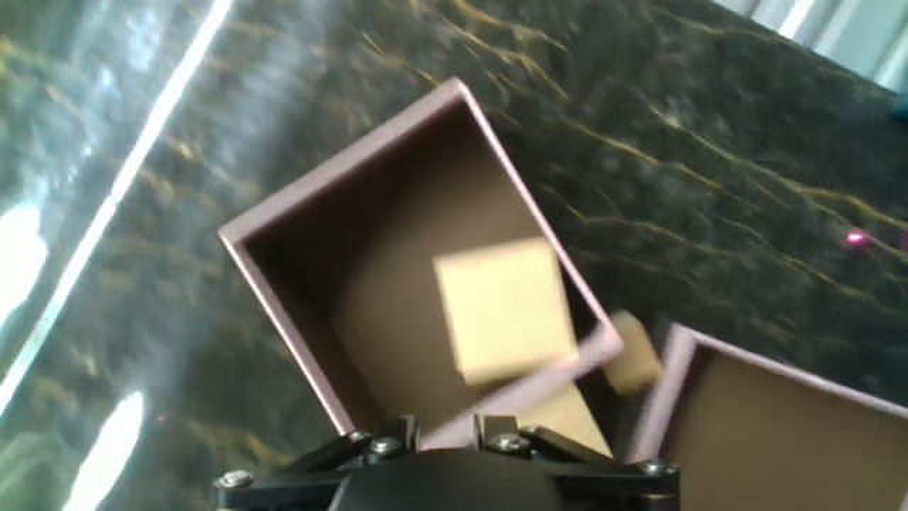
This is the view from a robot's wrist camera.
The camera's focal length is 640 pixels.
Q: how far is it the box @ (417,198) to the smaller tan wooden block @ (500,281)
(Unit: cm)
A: Approximately 8.7 cm
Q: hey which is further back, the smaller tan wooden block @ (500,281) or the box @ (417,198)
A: The box
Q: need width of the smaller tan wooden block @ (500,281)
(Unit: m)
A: Approximately 0.062 m
